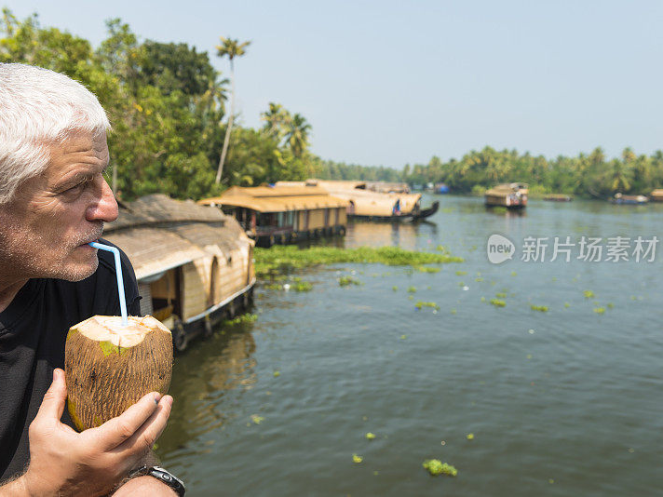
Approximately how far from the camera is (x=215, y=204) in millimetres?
28558

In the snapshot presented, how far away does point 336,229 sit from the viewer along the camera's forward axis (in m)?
38.1

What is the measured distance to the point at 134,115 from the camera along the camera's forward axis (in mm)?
16945

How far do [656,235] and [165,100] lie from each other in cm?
3677

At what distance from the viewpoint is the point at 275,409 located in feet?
33.8

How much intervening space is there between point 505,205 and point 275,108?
30128mm

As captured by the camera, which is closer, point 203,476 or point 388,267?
point 203,476

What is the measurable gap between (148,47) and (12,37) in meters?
25.1

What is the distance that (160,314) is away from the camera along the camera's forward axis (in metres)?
11.8

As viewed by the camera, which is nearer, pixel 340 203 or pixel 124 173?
pixel 124 173

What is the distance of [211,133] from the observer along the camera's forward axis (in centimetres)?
3619

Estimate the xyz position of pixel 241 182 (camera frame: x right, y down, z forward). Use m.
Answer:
(-6.90, -5.03, 40.91)

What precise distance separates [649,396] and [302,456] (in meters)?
7.69

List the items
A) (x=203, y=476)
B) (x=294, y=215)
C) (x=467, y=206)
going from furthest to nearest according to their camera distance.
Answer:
(x=467, y=206) > (x=294, y=215) > (x=203, y=476)

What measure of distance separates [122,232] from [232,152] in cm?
2804

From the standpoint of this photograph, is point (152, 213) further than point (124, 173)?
No

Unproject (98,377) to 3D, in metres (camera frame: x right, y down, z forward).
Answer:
(-0.52, 0.29, 1.19)

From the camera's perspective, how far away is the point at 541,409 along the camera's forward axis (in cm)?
1064

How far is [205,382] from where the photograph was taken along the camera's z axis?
1150cm

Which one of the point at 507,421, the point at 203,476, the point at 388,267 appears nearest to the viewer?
the point at 203,476

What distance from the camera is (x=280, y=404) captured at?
34.5 ft

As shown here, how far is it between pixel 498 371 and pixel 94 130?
40.8 ft

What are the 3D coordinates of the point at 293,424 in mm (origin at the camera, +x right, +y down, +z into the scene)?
(-694, 3242, 9817)
